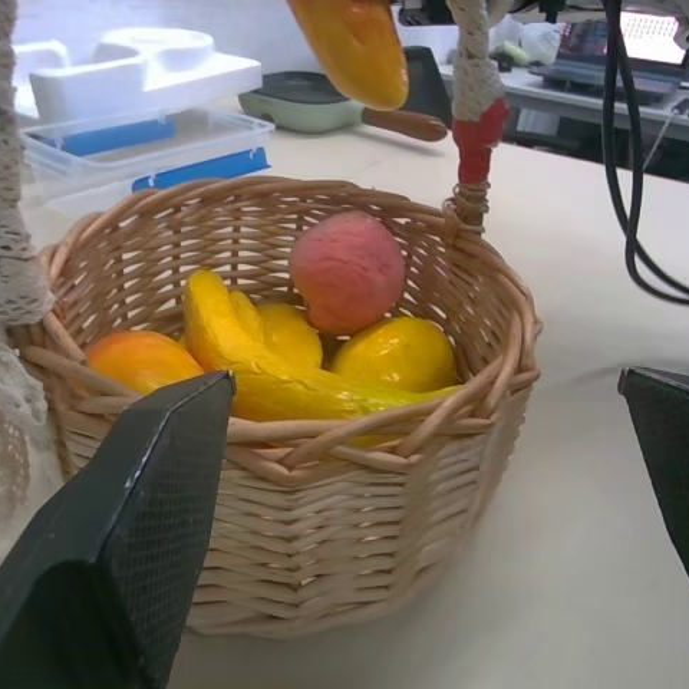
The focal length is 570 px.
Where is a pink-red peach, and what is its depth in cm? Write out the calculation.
Position in the image: (346, 266)
Edge pixels: (326, 218), (372, 324)
Span in pixels = √((372 − 326)² + (324 − 218)²) = 116 px
Real span ≈ 5.7 cm
Depth = focal length × real span ÷ span in pixels = 570 × 5.7 ÷ 116 = 28.0 cm
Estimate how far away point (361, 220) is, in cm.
27.9
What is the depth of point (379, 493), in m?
0.162
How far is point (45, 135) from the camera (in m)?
0.543
